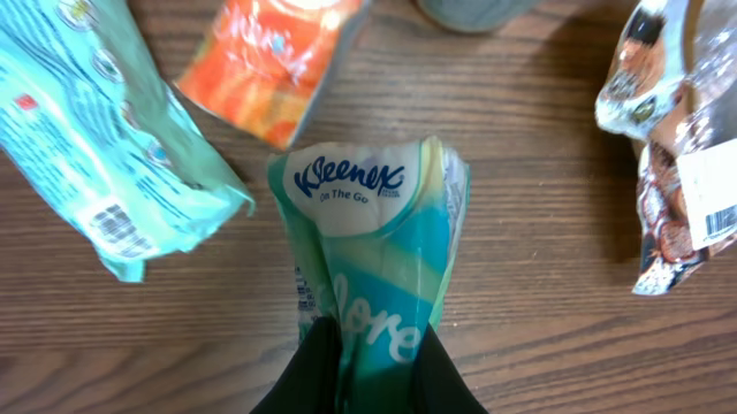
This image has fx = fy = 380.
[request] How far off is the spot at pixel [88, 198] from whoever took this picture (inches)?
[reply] About 6 in from the camera.
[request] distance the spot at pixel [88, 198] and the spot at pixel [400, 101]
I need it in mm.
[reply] The distance is about 139 mm.
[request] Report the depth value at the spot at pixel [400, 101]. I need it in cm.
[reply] It's 18 cm away.
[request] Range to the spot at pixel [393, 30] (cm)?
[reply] It's 17 cm away.
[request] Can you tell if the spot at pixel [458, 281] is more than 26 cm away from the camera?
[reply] No
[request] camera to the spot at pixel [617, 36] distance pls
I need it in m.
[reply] Around 0.18 m.
